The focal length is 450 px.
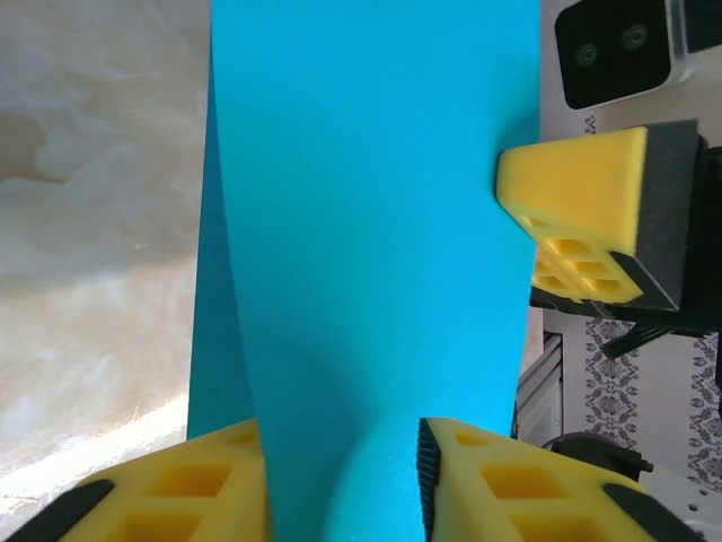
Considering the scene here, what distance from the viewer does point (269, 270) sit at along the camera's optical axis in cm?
8.2

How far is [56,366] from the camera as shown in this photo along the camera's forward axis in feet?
0.571

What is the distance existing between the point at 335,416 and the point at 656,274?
0.099 metres

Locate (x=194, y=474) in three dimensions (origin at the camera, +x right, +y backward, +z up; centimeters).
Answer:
(-2.6, -7.2, -3.2)

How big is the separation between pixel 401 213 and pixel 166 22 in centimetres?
17.1

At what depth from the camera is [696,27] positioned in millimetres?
155

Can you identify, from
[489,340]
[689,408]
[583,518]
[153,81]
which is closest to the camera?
[583,518]

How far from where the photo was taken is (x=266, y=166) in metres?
0.083

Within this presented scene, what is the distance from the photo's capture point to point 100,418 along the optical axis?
0.188 metres

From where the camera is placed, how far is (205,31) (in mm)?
216

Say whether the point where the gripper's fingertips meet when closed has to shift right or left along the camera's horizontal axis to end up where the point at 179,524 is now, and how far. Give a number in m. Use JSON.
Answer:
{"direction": "left", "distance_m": 0.024}

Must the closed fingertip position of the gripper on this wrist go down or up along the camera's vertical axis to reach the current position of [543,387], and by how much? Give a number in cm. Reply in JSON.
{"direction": "down", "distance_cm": 12.9}

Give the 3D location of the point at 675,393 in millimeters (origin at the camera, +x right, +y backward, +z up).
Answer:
(448, -611, -165)

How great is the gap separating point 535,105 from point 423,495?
111 mm

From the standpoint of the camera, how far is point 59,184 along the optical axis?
172 millimetres

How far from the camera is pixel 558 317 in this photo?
69.9 cm

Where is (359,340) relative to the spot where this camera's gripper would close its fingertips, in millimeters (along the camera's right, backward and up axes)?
(0, -1, 20)

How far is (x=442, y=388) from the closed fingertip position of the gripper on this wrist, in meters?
0.028

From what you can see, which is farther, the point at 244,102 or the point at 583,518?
the point at 244,102

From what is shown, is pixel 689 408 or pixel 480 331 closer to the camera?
pixel 480 331

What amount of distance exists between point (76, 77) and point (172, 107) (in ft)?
0.132

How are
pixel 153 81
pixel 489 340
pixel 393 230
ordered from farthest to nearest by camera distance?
1. pixel 153 81
2. pixel 489 340
3. pixel 393 230

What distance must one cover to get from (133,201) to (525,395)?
54.2cm

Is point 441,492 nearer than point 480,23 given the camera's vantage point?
Yes

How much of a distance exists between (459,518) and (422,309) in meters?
0.051

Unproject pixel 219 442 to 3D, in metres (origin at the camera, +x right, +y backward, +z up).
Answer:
(-0.023, -0.076, -0.029)

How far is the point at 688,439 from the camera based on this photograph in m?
0.610
